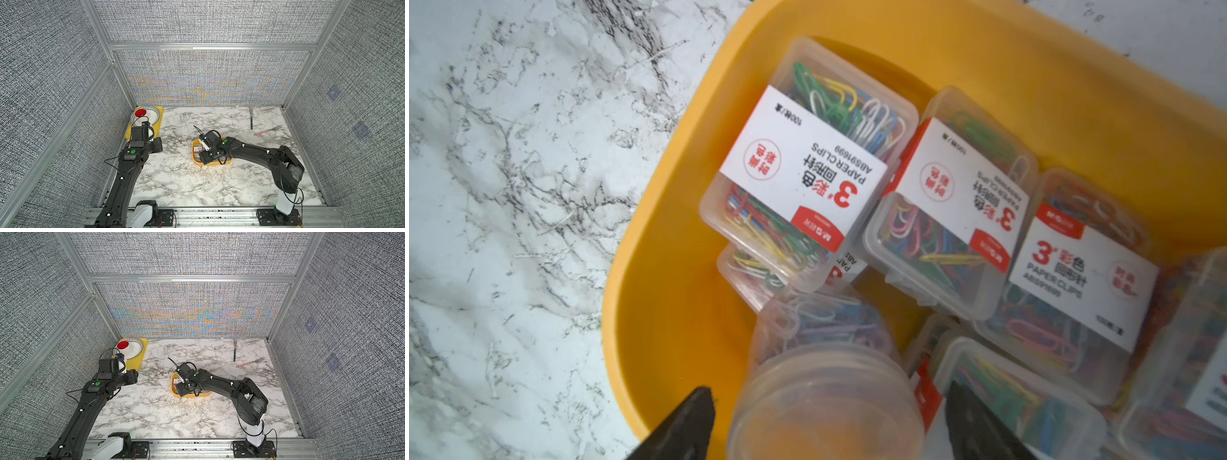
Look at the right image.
The storage box near column 670, row 301 sits 11 cm from the camera.
For the fingers to line up with the storage box near column 670, row 301, the hand should shift 6 cm left.
